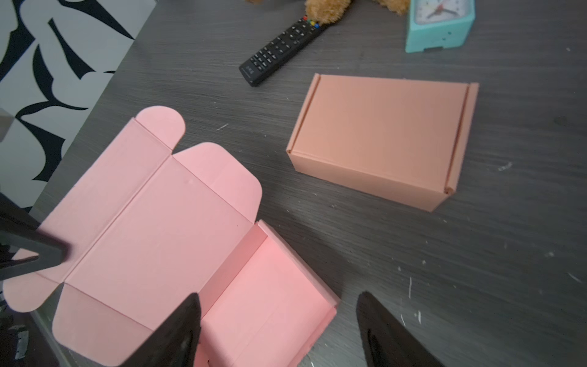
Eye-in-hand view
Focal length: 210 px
Measured against the claw, the closed tan box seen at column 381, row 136 lies right.
The closed tan box lies at roughly 195 mm from the camera.
To point straight at the closed tan box, the robot's hand shifts in its camera picture up.
